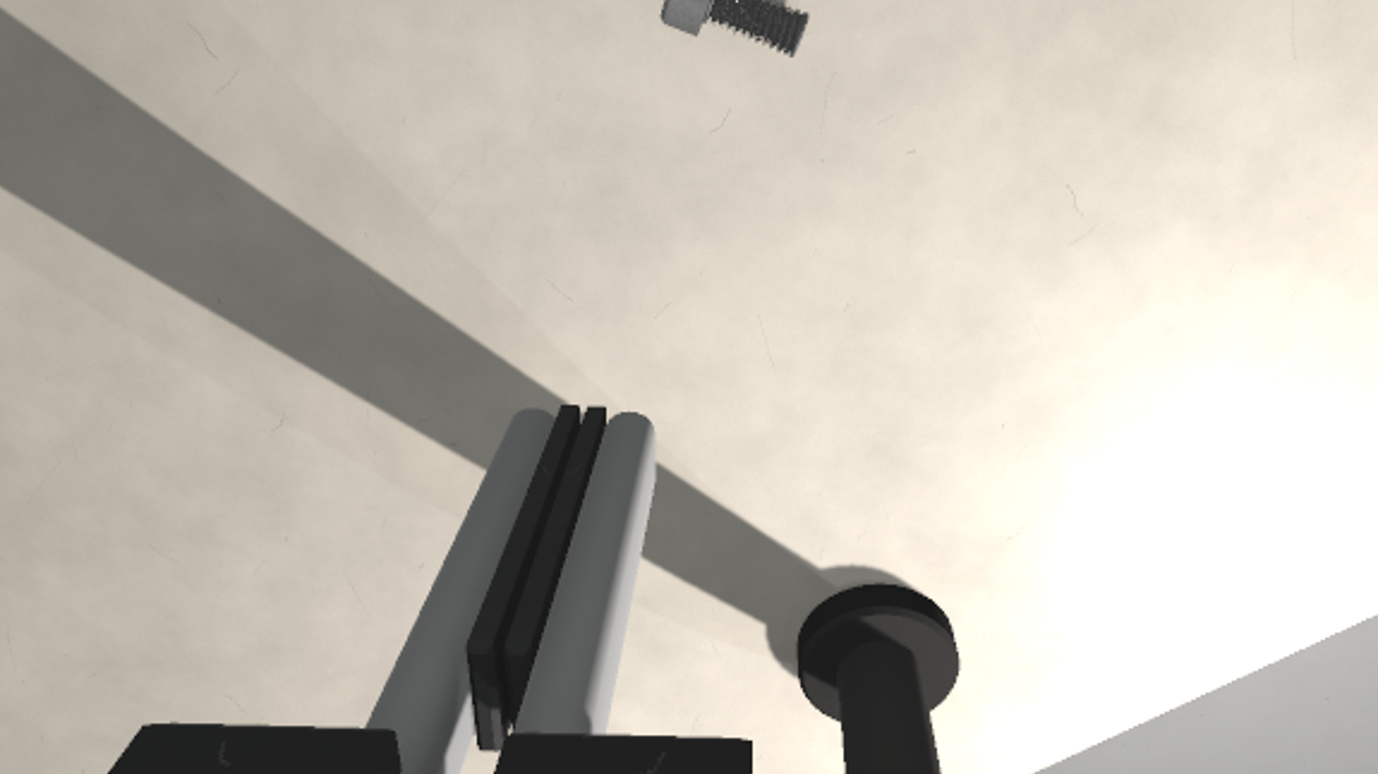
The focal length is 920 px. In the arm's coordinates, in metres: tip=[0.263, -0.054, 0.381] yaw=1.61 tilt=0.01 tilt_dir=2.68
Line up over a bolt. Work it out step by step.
Bolt: pixel (710, 1)
Spot straight below the gripper: (723, 19)
Error right in the picture ≈ -0.004 m
Error up in the picture ≈ 0.010 m
Picture right, in the arm's axes = (cos(yaw), sin(yaw)) = (cos(1.61), sin(1.61)) = (-0.039, 0.999)
Picture up, in the arm's axes = (-sin(yaw), cos(yaw)) = (-0.999, -0.039)
Move = error right × picture right + error up × picture up = -0.004 × (-0.039, 0.999) + 0.010 × (-0.999, -0.039) = (-0.010, -0.004) m
New position = tip + move = (0.263, -0.054) + (-0.010, -0.004) = (0.253, -0.058) m
Distance to move = √((-0.010)² + (-0.004)²) = 0.011 m
Lined up before the move (within 0.02 m)? 0.011 < 0.02, so yes
